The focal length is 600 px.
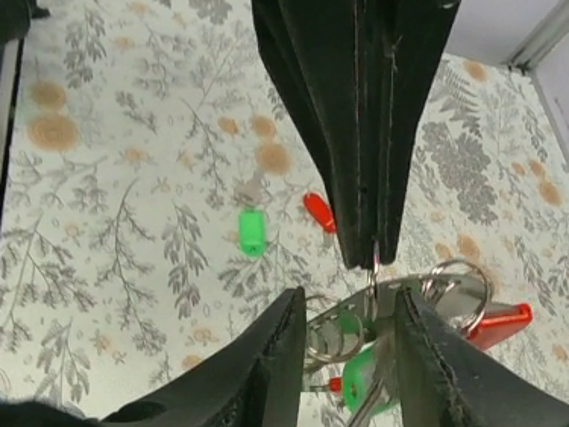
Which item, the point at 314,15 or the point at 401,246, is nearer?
the point at 314,15

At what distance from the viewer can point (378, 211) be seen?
15.8 centimetres

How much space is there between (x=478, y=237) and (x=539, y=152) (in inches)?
9.07

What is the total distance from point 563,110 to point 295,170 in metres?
0.518

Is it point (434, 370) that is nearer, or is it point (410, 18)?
point (434, 370)

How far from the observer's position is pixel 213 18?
687 millimetres

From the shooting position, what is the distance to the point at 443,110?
773 mm

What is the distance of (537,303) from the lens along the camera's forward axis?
2.141ft

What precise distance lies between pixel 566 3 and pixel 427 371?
3.103ft

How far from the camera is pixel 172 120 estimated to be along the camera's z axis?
588 mm

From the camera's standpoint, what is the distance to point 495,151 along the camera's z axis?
772 mm

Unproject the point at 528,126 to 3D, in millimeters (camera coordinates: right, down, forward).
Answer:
(358, -127, 838)

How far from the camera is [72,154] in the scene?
1.727 ft

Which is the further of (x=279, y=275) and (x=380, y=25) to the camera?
(x=279, y=275)

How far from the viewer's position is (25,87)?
0.544m

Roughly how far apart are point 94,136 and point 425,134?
391mm

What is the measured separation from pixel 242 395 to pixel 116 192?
18.22 inches

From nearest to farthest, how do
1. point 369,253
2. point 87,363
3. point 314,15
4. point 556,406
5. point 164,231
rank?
point 556,406, point 314,15, point 369,253, point 87,363, point 164,231

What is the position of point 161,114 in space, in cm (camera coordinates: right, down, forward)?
(-11.6, -9.4, 58.6)

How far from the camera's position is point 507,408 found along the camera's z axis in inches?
2.84

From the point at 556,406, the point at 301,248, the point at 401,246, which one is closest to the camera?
the point at 556,406

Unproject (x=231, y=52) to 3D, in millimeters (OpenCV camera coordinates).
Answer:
(-57, -177, 669)

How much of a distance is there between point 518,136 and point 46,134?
1.986 ft
